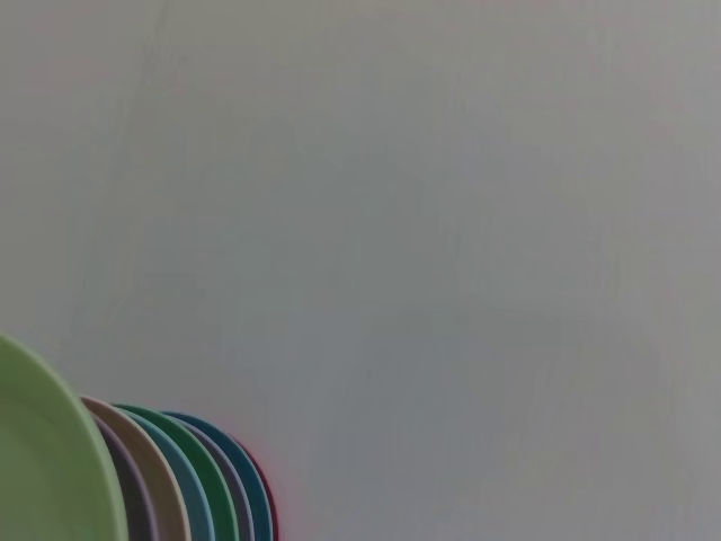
[request] Let me know the depth of pixel column 655, row 60.
[reply] approx. 58.9 cm
[request] Which is more close to camera, pixel column 163, row 17 or pixel column 223, row 363?
[reply] pixel column 223, row 363
[request] Along the viewing direction, how far away is pixel column 28, row 296?
[reply] approx. 62.4 cm
[request] Quick one: depth of pixel column 302, row 266?
[reply] approx. 59.7 cm
[request] Pixel column 631, row 44 is how far from the camera?
[reply] approx. 59.6 cm
